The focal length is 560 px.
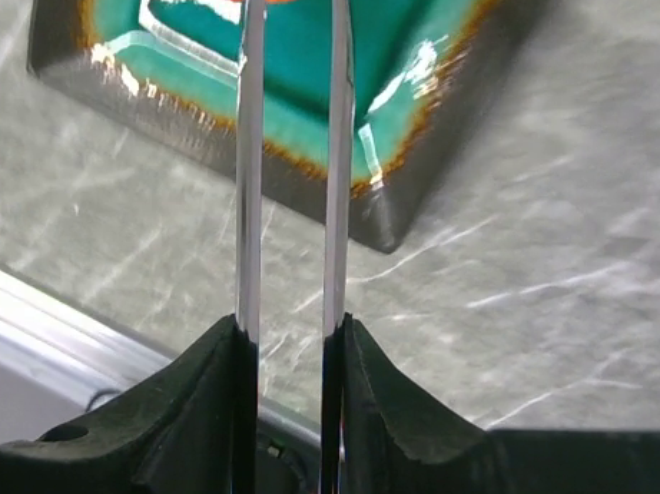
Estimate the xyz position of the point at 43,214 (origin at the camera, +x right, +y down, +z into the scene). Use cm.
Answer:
(-17.9, -2.1, 34.5)

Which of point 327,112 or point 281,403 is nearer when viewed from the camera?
point 327,112

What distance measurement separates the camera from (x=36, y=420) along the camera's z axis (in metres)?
0.450

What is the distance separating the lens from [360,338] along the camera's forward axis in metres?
0.125

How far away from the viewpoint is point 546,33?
0.245 meters

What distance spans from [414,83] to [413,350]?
0.163 m

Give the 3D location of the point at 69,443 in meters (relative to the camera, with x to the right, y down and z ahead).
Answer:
(-0.031, 0.023, 0.065)

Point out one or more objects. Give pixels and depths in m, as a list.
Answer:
- teal tray (421, 5): 0.237 m

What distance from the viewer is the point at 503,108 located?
10.35 inches

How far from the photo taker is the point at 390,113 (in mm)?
260

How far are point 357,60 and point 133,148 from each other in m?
0.136

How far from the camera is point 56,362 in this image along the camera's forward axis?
0.411 m

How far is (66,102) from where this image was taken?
30.5 centimetres

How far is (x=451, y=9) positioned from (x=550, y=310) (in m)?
0.168

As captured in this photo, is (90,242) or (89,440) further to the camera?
(90,242)

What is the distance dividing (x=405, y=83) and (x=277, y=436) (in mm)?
256

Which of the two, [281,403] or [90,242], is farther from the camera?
[281,403]

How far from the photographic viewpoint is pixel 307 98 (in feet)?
0.875
